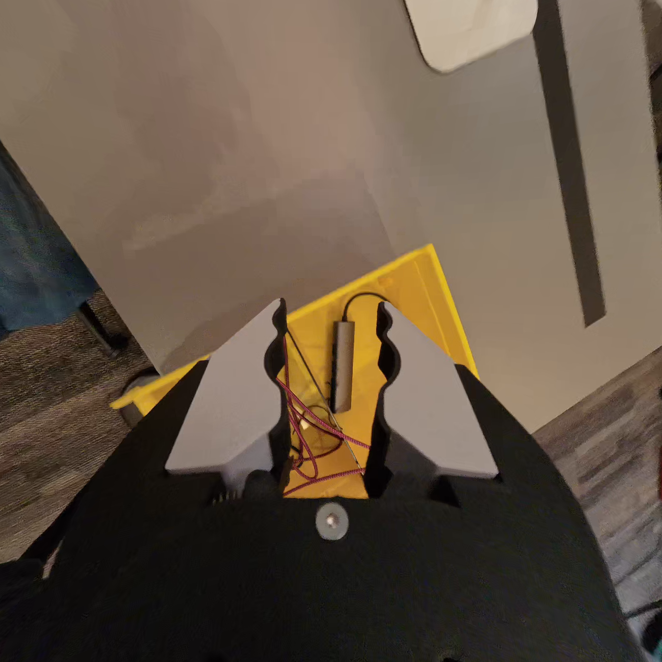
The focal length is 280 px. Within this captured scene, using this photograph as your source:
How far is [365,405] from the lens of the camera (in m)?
0.364

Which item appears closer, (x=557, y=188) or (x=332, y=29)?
(x=332, y=29)

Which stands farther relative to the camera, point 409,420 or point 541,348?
point 541,348

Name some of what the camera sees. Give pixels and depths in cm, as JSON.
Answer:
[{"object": "yellow bin", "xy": [430, 286], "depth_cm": 26.5}, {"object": "grey USB hub", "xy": [343, 365], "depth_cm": 32.5}]

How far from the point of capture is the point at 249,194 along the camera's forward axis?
0.952 ft

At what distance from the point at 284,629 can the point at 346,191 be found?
342 mm

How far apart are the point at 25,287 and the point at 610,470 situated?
253.6 cm

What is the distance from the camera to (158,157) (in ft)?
0.869

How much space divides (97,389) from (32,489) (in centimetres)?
38.0

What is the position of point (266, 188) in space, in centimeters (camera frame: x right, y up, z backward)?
(-6.8, 15.1, -29.4)

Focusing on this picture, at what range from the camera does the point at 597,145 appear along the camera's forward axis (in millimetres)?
393

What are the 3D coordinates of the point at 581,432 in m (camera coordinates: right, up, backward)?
(1.363, -0.553, -1.512)

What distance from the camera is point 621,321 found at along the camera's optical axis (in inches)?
18.24

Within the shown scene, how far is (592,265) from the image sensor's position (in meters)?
0.427

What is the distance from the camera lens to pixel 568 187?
393 millimetres

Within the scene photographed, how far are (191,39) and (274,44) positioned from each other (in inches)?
3.03

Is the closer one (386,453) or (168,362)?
(386,453)

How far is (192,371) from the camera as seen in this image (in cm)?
8.8
